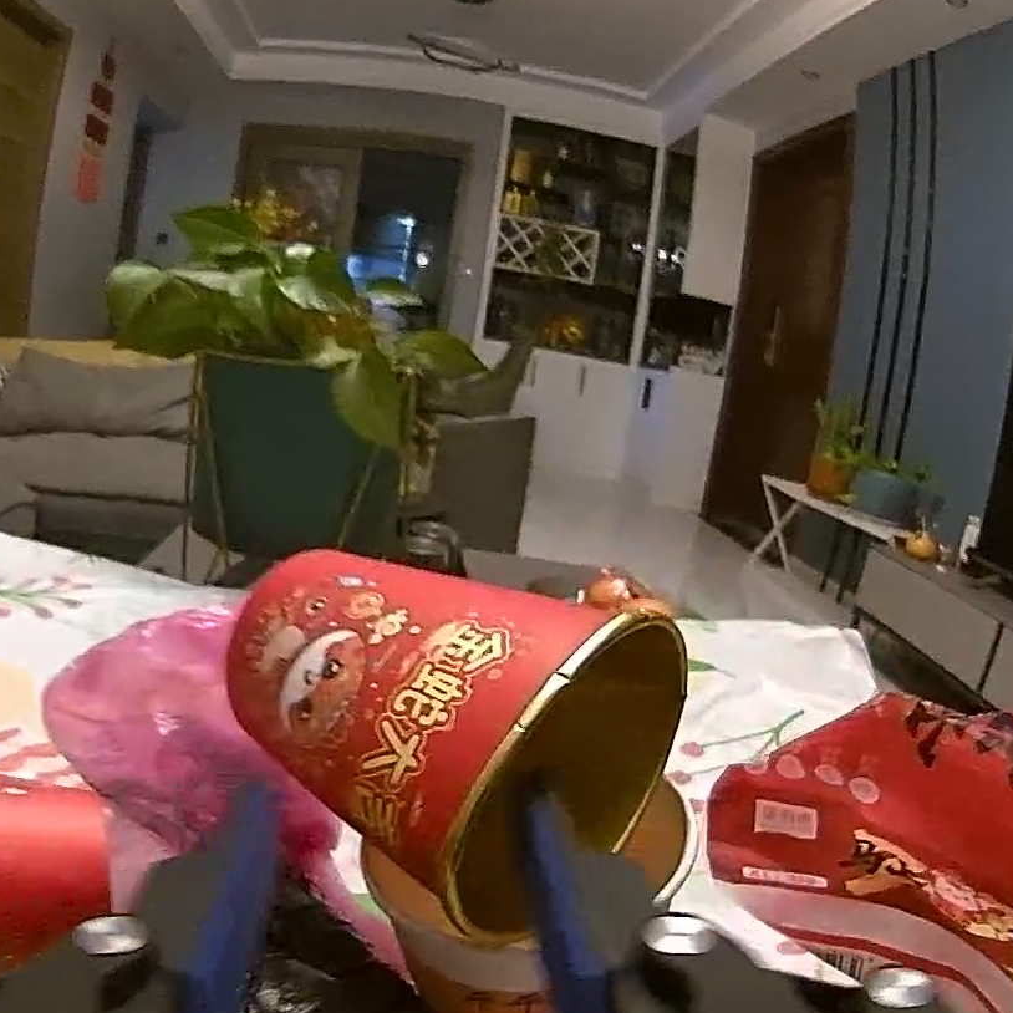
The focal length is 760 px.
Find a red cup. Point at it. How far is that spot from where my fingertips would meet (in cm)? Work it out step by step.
Where the fingertips would meet: at (396, 813), depth ≈ 13.1 cm
Red cup: at (416, 695), depth ≈ 12.5 cm
Forward = object depth - fingertip depth = 12.5 - 13.1 = -0.6 cm
Right of the fingertips ≈ 0.3 cm
Down from the fingertips ≈ -2.2 cm
Distance = √(forward² + right² + down²) = √((-0.6)² + 0.3² + (-2.2)²) = 2.3 cm
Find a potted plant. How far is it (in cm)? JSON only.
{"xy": [838, 447], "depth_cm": 239.7}
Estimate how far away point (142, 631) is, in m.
0.190
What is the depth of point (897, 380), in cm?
240.6
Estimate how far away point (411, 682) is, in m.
0.127
